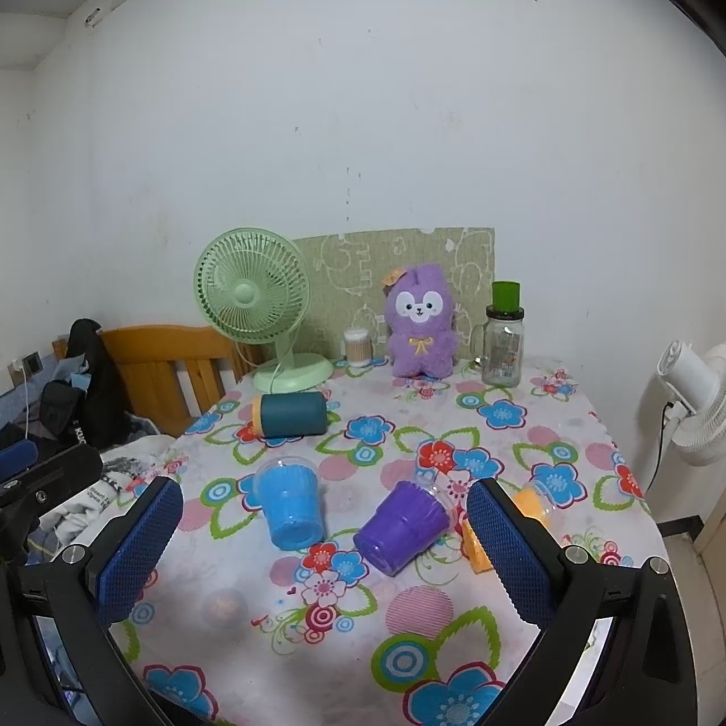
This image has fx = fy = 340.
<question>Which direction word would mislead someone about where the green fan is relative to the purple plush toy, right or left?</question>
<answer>right</answer>
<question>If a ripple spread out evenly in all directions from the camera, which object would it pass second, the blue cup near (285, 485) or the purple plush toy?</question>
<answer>the purple plush toy</answer>
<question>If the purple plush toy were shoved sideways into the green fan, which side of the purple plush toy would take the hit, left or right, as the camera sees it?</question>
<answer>left</answer>
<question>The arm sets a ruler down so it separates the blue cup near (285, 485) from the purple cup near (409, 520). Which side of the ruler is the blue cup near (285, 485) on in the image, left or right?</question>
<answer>left</answer>
